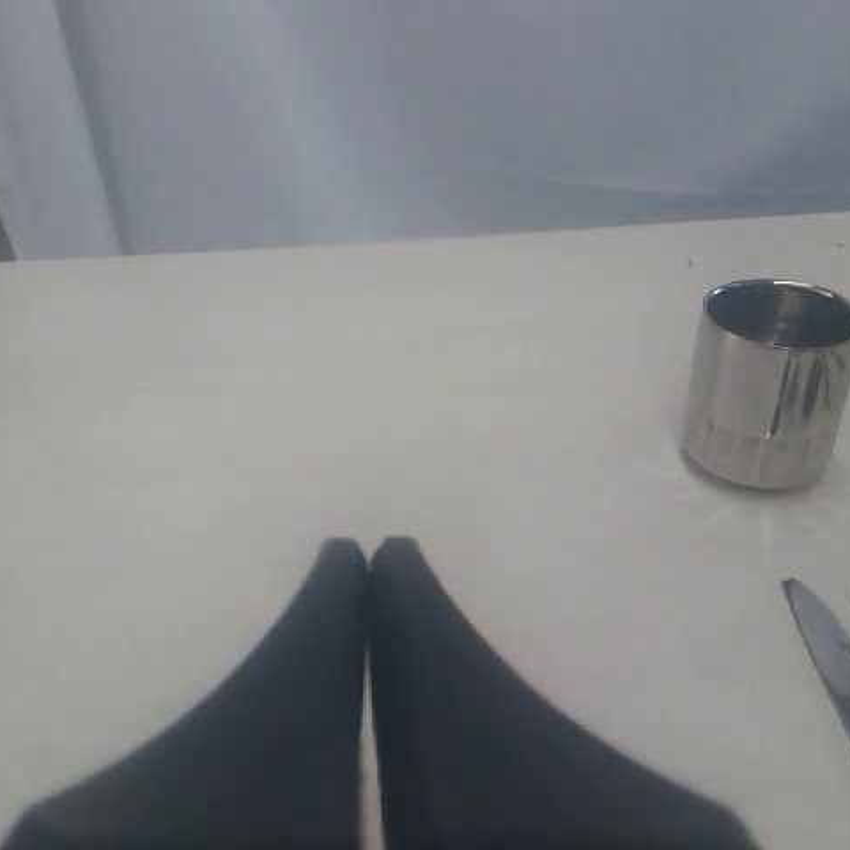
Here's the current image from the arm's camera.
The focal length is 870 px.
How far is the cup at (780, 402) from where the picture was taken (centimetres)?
About 38.0 centimetres
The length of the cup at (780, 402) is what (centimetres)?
About 9.9 centimetres
